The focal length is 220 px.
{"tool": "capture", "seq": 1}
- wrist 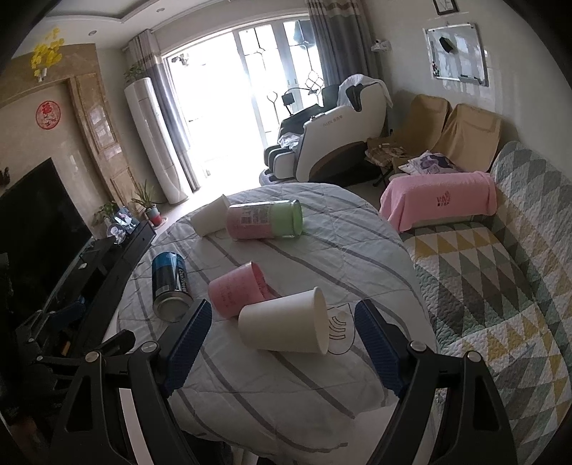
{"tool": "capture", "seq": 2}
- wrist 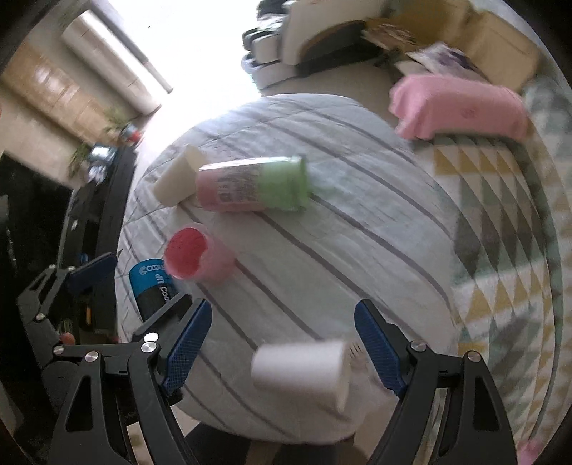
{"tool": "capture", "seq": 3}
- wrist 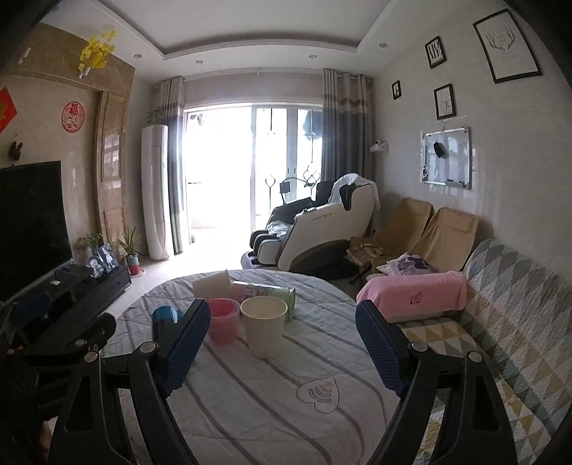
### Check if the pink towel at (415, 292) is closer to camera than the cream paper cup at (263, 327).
no

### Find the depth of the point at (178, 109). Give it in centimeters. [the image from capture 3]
230.6cm

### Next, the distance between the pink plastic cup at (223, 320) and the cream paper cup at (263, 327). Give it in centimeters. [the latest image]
7.3cm

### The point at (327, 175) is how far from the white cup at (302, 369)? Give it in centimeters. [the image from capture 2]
22.5cm

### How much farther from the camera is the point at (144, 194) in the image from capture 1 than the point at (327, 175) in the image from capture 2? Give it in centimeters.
182.5cm

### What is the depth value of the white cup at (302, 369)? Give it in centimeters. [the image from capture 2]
16.6cm

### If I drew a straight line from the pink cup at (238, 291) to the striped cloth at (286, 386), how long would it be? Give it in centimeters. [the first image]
12.5cm

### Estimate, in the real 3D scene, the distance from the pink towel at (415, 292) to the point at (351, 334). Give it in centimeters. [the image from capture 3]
66.6cm

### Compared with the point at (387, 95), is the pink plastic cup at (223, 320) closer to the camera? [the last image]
yes

